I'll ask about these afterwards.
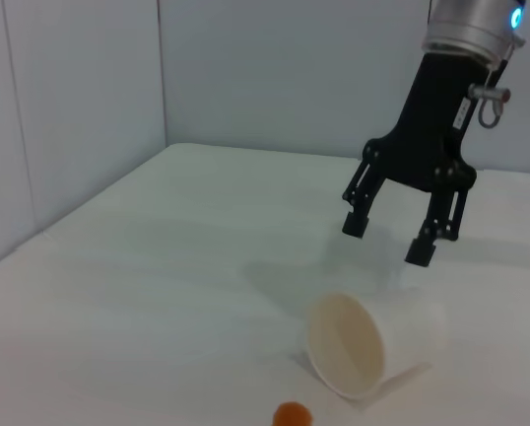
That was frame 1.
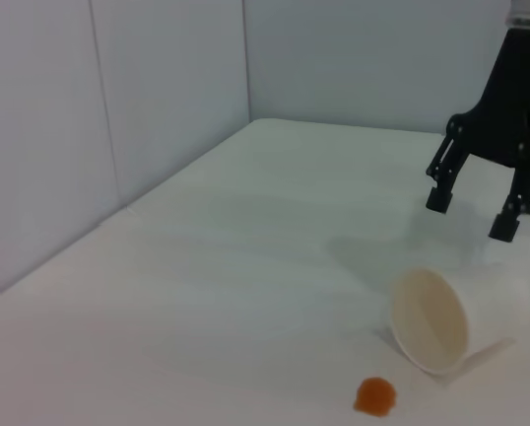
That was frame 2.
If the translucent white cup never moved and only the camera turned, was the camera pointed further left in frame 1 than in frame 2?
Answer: No.
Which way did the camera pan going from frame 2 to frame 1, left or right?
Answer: Right.
